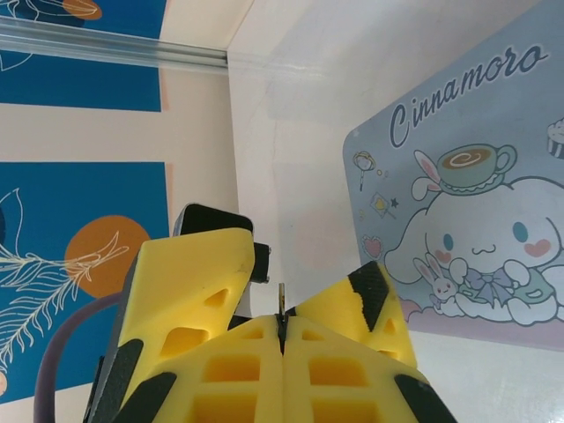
**What depth does the camera see the cartoon-printed tin @ column 467, row 203 at in m? No need to be exact. Just the number.**
0.16

**Please identify which of the surface at column 532, row 18 and the surface at column 135, row 89 is nearest the camera.**
surface at column 532, row 18

**Tell me if the surface at column 193, row 73 is nearer to the camera than 1 meter. Return a boolean.**
True

**The surface at column 506, row 148: how much farther than the surface at column 162, row 317 in m? No need to be exact. Just the number.**
0.06

**Now find how far the cartoon-printed tin @ column 467, row 203 is from the surface at column 482, row 344. I need it in m. No need to be exact. Just the number.**
0.13

**Given the surface at column 551, row 188 and the surface at column 482, row 344, return the one farther from the camera.**
surface at column 482, row 344

